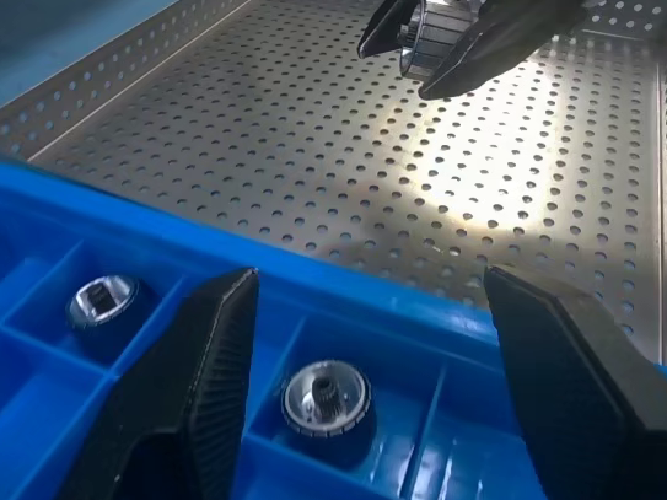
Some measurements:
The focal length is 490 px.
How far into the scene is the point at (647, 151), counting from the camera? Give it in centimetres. 33.4 centimetres
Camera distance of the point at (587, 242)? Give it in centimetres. 27.7 centimetres
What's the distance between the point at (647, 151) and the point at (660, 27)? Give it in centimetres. 18.1 centimetres
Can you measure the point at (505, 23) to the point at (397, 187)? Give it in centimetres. 12.7 centimetres
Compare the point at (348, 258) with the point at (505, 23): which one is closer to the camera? the point at (505, 23)
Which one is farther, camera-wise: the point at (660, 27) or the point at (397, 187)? the point at (660, 27)
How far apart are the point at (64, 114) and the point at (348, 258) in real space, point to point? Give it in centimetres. 24.7 centimetres
